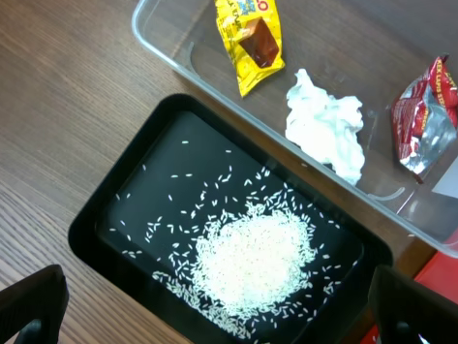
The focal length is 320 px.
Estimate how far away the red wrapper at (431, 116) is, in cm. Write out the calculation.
Actual size: about 6.3 cm
Edge pixels: (403, 91), (454, 138)
Size in the image = sqrt((454 - 403)^2 + (138 - 91)^2) = 69 px
Depth = focal length * actual size / size in the image = 320 * 6.3 / 69 = 29.2 cm
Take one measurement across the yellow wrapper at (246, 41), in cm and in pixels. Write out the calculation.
Actual size: about 5.3 cm
Edge pixels: (225, 46), (280, 34)
Size in the image = sqrt((280 - 225)^2 + (46 - 34)^2) = 56 px
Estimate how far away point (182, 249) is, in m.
0.34
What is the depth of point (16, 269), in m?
0.34
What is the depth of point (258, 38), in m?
0.28
